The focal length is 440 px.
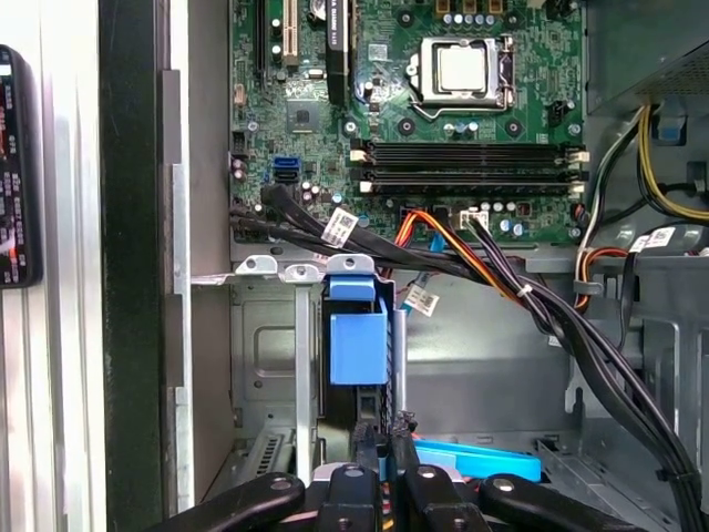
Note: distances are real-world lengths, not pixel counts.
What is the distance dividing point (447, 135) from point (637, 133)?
0.428ft

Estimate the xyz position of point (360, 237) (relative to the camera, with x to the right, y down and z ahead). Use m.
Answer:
(0.003, -0.017, 0.231)

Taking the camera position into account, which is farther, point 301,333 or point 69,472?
point 69,472

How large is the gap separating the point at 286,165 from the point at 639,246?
21.9 cm

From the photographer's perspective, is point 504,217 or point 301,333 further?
point 504,217

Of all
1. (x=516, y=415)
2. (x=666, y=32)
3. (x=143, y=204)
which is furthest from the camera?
(x=516, y=415)

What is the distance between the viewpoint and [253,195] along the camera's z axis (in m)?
0.295

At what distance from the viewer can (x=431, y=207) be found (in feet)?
0.955

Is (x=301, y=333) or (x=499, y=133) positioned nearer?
(x=301, y=333)

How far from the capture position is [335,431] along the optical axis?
0.545ft

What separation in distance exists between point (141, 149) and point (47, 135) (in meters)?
0.233

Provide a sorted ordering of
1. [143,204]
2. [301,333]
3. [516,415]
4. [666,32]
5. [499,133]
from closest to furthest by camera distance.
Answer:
[143,204] < [301,333] < [666,32] < [499,133] < [516,415]

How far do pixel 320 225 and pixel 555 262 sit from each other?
0.592 ft

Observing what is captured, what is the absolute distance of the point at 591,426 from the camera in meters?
0.305

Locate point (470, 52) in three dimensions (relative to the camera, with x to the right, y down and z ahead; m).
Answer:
(0.079, -0.149, 0.298)

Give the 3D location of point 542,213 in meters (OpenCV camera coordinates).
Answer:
(0.132, -0.040, 0.306)

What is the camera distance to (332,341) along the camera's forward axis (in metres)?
0.158

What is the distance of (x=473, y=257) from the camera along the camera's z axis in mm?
251

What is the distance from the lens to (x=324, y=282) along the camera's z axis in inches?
6.43

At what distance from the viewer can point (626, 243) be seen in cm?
31.3

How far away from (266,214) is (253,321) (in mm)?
78

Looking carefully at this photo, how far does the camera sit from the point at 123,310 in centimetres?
14.1

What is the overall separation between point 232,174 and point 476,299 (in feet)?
0.638
